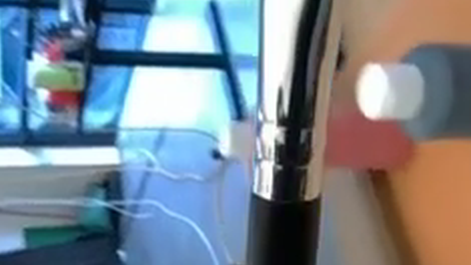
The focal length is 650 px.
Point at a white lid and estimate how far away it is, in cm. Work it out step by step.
Position in the image: (391, 83)
Edge pixels: (355, 91), (423, 91)
Apparent size = 423 - 355 = 68 px
Real size ≈ 3.3 cm
Depth = focal length · real size / apparent size = 650 · 3.3 / 68 = 31.5 cm
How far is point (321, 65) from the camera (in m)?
0.066
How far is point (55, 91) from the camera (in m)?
2.669
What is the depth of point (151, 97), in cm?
449.1
